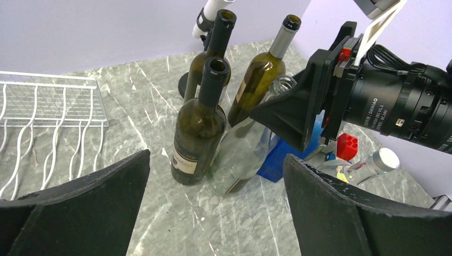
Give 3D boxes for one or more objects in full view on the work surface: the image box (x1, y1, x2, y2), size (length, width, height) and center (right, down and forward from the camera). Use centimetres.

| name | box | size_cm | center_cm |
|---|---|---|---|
| green wine bottle | [171, 57, 230, 185] | [6.7, 5.4, 29.1] | [-4.8, 2.2, 36.8] |

